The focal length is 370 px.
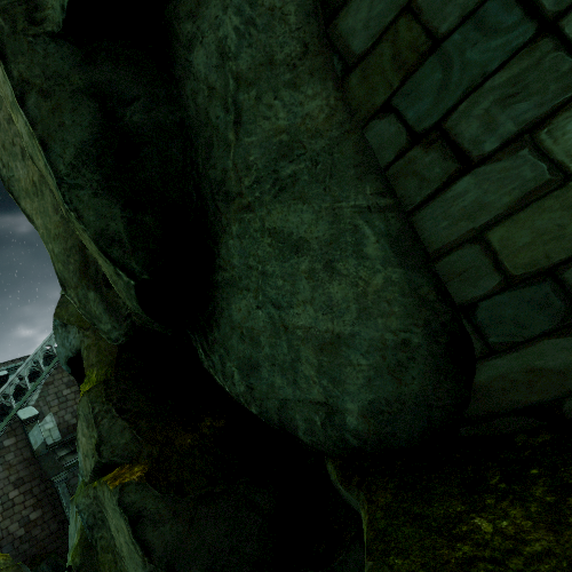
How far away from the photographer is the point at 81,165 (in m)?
3.86

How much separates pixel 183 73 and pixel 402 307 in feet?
11.6

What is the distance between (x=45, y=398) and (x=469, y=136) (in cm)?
2269

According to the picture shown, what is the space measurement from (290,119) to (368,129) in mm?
755

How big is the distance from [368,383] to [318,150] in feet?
7.14

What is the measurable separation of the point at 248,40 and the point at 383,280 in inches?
102

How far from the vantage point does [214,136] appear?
3.87 meters

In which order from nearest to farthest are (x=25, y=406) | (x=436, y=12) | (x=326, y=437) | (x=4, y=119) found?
(x=436, y=12), (x=326, y=437), (x=4, y=119), (x=25, y=406)

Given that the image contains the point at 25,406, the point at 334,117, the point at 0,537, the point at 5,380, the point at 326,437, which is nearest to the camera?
the point at 334,117

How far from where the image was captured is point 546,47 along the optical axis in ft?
8.08

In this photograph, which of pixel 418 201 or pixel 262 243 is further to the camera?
pixel 262 243

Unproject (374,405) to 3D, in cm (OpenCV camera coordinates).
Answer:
(80, 109, 336)

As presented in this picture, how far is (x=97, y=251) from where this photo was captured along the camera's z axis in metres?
3.86

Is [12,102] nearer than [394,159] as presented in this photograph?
No

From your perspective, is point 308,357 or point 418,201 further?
point 308,357

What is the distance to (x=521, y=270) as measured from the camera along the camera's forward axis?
9.05ft

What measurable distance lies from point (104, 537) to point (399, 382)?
564 centimetres

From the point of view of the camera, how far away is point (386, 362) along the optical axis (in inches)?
129

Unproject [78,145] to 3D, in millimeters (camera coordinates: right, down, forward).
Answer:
(-2276, -1532, 3890)

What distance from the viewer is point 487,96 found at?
269 centimetres

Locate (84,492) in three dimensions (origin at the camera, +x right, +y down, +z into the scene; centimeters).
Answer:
(-348, 356, 604)

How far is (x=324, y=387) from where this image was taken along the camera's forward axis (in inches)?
139

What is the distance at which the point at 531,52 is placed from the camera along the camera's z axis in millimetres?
2510
